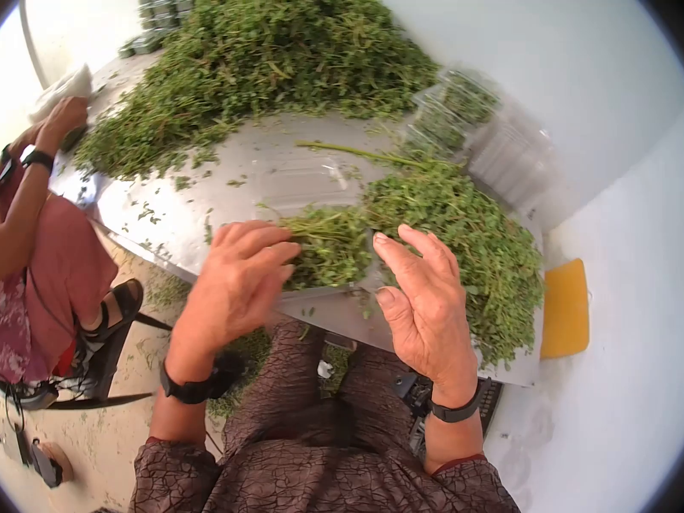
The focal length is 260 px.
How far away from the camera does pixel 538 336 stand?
33.5cm

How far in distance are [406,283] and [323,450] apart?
23.3 centimetres

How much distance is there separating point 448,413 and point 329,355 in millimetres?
770

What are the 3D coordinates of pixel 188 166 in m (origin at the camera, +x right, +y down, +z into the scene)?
(-0.231, -0.138, 0.333)

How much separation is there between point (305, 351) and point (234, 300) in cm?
26.1

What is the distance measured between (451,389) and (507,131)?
0.34 meters

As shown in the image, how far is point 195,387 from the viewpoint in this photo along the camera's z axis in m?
0.21

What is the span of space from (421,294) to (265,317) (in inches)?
5.45

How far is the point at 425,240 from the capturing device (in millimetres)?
237

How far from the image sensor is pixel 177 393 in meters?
0.20

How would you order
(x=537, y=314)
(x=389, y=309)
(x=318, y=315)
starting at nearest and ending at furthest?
(x=389, y=309) → (x=318, y=315) → (x=537, y=314)

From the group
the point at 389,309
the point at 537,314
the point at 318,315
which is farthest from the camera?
the point at 537,314

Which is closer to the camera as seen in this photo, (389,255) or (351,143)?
(389,255)

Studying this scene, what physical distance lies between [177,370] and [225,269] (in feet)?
0.37

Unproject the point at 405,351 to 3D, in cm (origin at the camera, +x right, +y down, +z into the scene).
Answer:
(5.3, 7.8, 20.1)

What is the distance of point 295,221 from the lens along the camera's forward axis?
10.94 inches

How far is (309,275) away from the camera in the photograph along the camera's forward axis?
269mm

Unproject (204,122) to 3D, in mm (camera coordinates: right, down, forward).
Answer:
(-235, -232, 366)

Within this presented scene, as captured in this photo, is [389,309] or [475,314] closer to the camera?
[389,309]

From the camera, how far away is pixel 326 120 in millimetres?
429

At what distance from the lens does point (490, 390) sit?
775mm

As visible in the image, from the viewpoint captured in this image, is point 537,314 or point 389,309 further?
point 537,314

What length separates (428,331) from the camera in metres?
0.20
